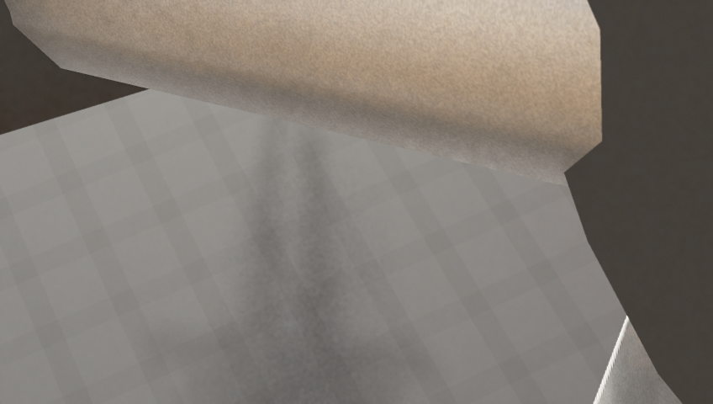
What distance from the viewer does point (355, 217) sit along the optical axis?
61.4cm

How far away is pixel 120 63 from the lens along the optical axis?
28.1 centimetres

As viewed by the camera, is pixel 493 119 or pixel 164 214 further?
pixel 164 214

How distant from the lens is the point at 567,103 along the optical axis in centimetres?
18.3

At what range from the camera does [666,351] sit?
184 millimetres

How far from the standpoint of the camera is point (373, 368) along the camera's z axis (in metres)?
0.577

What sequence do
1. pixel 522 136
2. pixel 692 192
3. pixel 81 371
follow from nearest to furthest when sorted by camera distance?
pixel 692 192 < pixel 522 136 < pixel 81 371

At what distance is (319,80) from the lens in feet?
0.734

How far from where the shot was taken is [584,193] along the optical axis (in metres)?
0.195

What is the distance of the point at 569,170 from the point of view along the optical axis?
198 mm

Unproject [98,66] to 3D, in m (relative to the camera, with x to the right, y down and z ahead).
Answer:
(-0.057, -0.030, 0.294)

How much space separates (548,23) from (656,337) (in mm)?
47

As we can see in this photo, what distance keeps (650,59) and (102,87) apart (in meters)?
0.197

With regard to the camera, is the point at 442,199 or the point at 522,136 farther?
the point at 442,199

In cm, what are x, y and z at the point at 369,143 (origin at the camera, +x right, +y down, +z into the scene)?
(0.6, -2.8, 63.4)

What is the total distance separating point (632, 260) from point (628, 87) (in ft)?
0.094

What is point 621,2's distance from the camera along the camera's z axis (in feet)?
0.531

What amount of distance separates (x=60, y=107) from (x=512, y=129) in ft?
0.551

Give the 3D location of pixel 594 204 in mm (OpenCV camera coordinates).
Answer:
(35, 0, 193)

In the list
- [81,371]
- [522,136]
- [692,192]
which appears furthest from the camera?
[81,371]

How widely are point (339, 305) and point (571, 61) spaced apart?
420 millimetres

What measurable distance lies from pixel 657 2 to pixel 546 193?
0.472m

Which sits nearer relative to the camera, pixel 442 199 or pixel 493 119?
pixel 493 119
